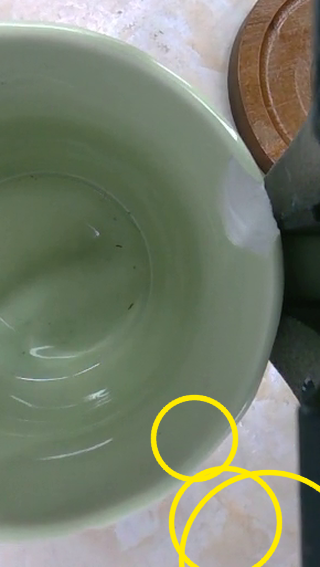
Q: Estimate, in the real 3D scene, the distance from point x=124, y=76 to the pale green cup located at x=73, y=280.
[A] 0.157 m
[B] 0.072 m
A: B
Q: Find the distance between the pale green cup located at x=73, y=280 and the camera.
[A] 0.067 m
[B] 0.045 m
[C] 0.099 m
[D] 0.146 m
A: D
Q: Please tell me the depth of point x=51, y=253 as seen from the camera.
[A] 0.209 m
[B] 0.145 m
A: B
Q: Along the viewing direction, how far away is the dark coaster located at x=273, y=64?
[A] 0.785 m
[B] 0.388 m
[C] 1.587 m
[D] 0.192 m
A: D
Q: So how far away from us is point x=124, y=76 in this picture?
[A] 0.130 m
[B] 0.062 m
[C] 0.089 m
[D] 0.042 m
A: C
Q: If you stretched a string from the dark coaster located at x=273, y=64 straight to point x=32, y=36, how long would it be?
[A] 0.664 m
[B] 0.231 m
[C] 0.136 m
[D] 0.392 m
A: C
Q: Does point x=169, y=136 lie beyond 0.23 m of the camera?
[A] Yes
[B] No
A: B
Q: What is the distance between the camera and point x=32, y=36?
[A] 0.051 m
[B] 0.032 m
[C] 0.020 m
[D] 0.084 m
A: D
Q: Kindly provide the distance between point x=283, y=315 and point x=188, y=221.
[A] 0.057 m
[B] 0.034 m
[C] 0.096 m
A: B
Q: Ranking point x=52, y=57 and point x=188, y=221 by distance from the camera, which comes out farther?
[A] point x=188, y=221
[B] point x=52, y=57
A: A
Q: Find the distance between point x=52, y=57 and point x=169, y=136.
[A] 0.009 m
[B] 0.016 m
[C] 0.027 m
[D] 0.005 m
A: C
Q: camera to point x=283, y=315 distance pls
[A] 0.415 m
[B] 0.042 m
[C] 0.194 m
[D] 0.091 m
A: D
